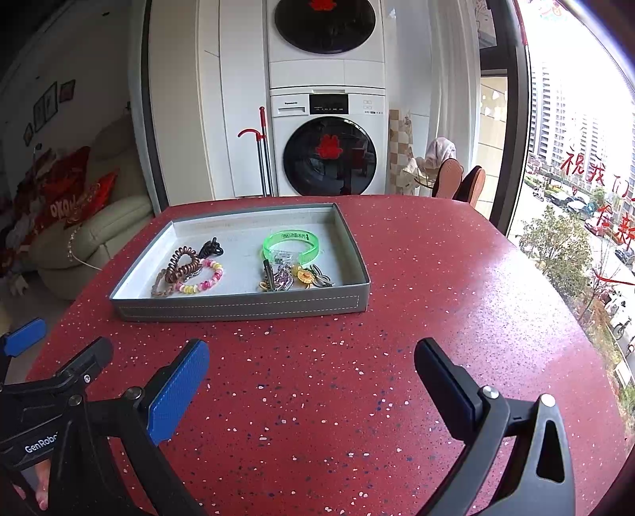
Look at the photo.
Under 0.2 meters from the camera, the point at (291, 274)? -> no
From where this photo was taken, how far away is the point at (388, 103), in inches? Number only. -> 42.2
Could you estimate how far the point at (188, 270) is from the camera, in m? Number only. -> 0.280
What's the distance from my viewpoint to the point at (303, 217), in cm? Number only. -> 39.7
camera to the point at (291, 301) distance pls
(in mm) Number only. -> 223
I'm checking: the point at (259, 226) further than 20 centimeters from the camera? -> yes
